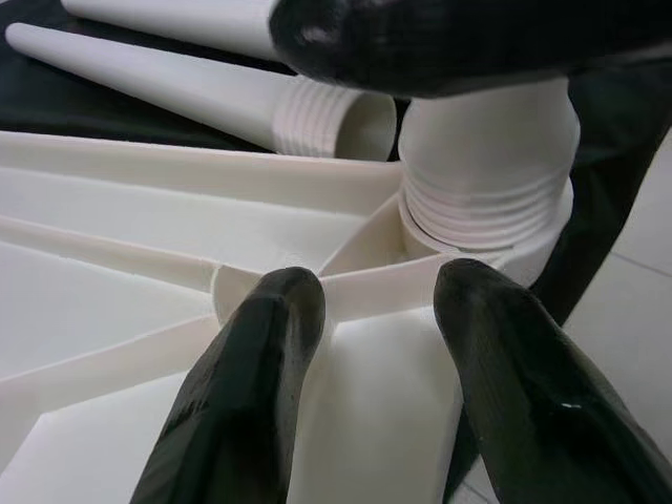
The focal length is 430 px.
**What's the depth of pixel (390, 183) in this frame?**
144 mm

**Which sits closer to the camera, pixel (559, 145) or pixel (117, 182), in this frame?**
Pixel (559, 145)

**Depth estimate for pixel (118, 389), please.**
144 mm

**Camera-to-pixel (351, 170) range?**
150 mm

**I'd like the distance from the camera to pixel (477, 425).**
81 mm

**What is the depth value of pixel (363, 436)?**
117 mm

